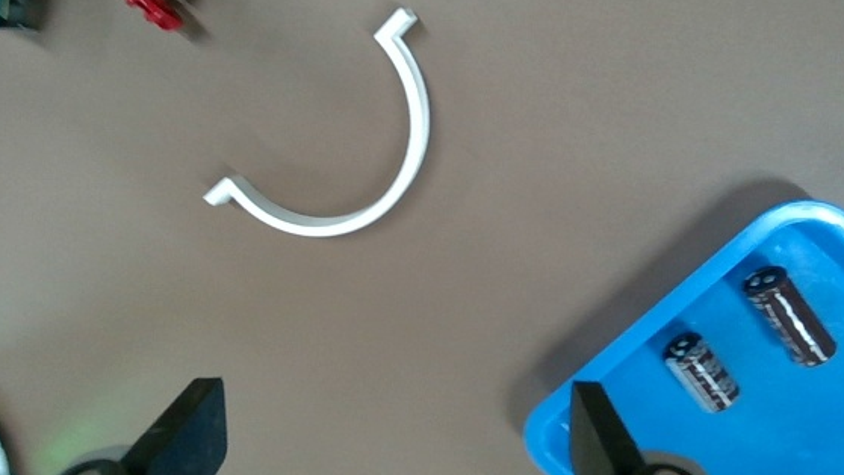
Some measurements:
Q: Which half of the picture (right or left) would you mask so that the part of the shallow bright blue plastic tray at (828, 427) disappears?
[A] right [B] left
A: [A] right
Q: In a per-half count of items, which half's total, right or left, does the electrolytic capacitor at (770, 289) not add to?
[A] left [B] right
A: [A] left
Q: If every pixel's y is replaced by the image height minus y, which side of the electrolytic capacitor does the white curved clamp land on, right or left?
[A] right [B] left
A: [B] left
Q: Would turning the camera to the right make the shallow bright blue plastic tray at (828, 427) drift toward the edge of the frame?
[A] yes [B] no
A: [B] no
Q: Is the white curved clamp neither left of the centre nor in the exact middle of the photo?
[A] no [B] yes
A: [A] no
